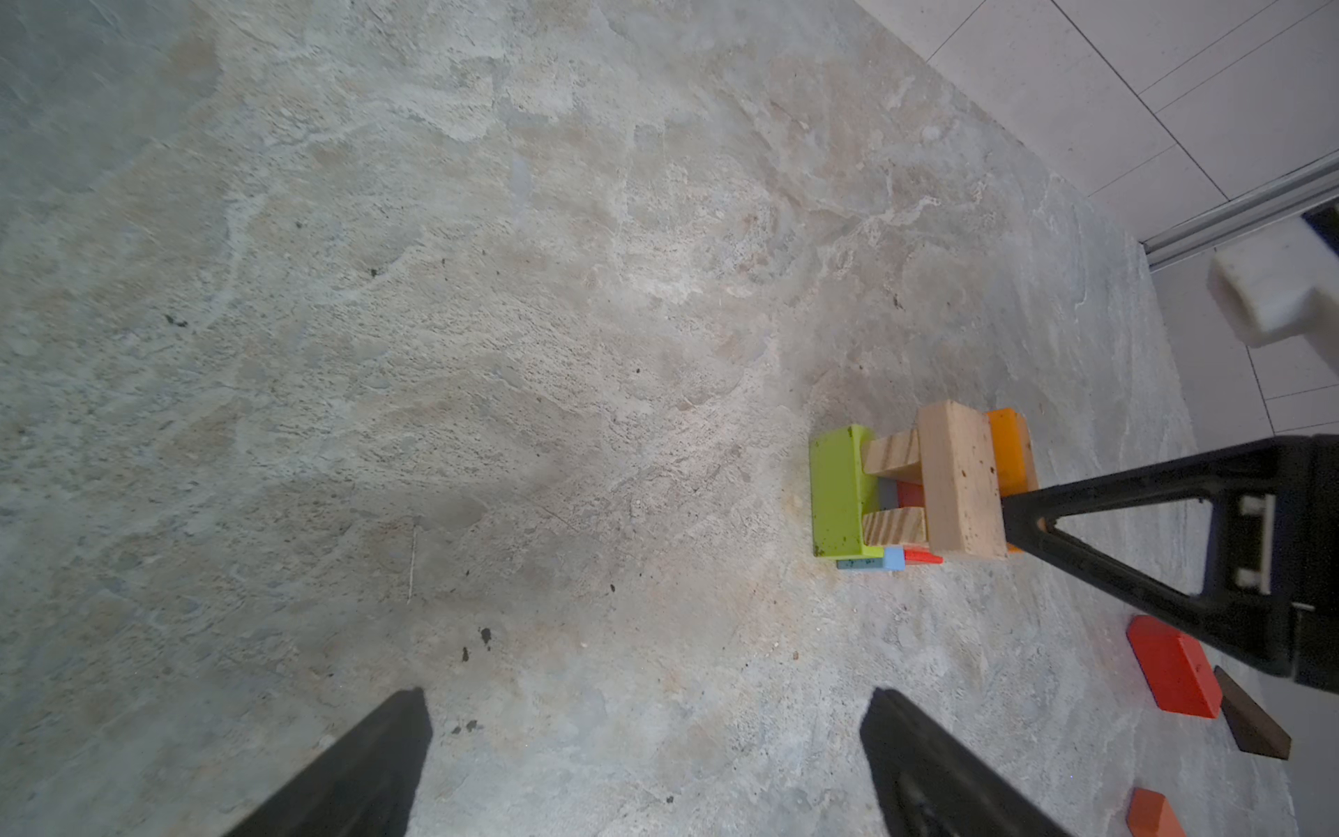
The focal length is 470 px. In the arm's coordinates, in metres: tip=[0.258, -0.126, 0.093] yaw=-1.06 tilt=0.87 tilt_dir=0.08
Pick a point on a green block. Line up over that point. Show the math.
Green block: at (837, 492)
Spot straight below the gripper: (532, 667)
Error right in the picture ~ 0.144 m
Error up in the picture ~ 0.068 m
Picture right, in the arm's axes = (cos(yaw), sin(yaw)) = (cos(-1.06), sin(-1.06)) = (0.489, -0.872)
Picture up, in the arm's axes = (-sin(yaw), cos(yaw)) = (0.872, 0.489)
Move = error right * picture right + error up * picture up = 0.144 * (0.489, -0.872) + 0.068 * (0.872, 0.489) = (0.130, -0.092) m
New position = tip + move = (0.258, -0.126) + (0.130, -0.092) = (0.388, -0.218) m
Distance to move = sqrt(0.130**2 + (-0.092)**2) = 0.159 m
Already lined up (within 0.02 m)? 0.159 >= 0.02, so no
